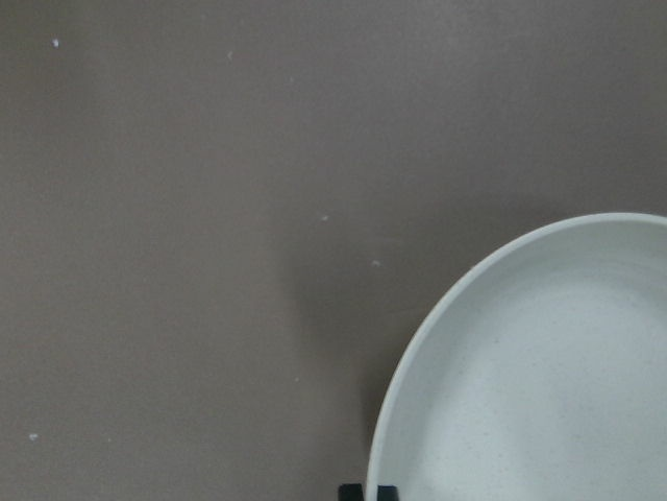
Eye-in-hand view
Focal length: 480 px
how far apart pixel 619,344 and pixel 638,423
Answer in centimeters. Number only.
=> 3.1
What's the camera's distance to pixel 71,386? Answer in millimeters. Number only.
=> 164
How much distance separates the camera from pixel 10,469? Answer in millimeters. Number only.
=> 160
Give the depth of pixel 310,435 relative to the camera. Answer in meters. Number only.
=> 0.175
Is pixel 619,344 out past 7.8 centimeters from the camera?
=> yes
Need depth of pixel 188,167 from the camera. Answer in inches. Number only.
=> 6.9
